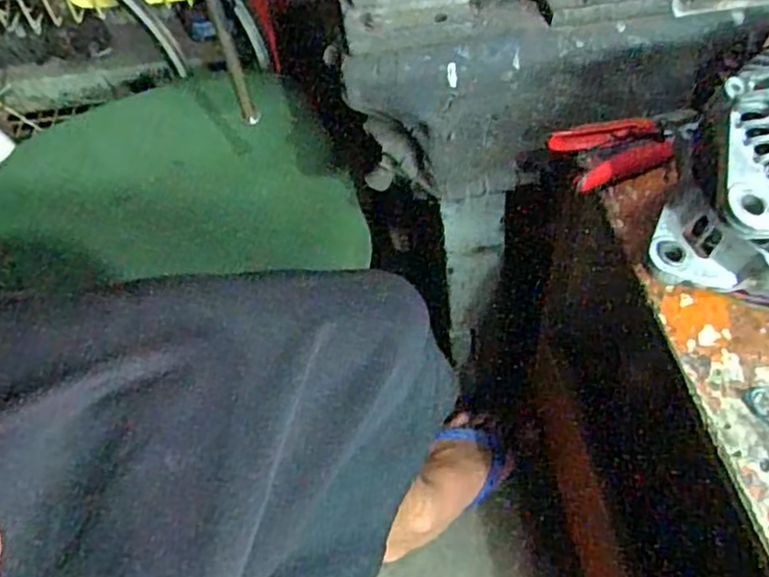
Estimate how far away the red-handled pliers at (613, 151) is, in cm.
53.4
